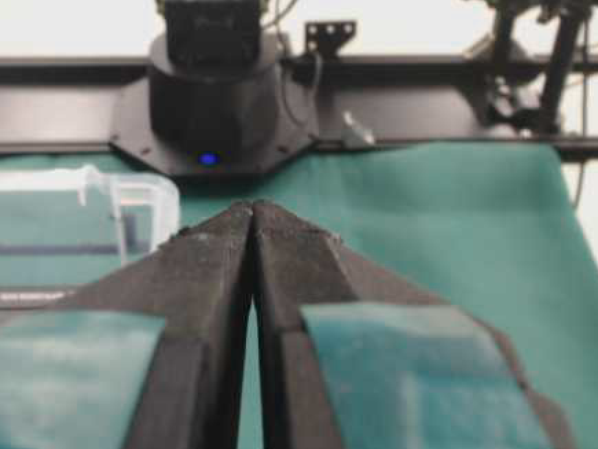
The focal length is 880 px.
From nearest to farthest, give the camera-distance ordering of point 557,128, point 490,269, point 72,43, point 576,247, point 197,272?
1. point 197,272
2. point 490,269
3. point 576,247
4. point 557,128
5. point 72,43

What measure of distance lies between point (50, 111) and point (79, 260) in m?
0.32

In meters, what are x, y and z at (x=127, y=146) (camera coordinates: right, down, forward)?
(-0.151, -0.069, 0.763)

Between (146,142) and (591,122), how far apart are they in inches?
17.60

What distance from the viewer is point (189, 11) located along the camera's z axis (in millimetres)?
720

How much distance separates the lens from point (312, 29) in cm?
88.4

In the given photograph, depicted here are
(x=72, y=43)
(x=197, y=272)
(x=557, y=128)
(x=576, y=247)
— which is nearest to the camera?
(x=197, y=272)

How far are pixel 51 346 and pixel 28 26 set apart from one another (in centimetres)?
208.1

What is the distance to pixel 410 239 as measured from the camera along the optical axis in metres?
0.73

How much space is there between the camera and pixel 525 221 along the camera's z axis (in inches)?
29.61

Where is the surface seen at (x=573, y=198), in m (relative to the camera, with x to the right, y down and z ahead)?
(0.245, -0.024, 0.801)

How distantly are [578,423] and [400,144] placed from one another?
27.05 inches

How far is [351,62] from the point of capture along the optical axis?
898 mm

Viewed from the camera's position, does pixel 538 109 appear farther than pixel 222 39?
Yes

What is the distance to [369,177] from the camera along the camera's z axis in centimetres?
77.4

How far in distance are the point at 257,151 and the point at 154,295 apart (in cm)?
69.3

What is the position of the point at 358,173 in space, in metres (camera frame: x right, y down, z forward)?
(0.052, -0.045, 0.777)

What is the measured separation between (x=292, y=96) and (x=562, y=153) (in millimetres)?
257

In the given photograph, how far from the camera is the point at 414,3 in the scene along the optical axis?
2.20 m

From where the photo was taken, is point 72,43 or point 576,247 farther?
point 72,43

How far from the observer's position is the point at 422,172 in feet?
2.55

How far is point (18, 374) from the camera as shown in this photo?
0.205 feet

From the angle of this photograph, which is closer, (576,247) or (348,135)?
(576,247)
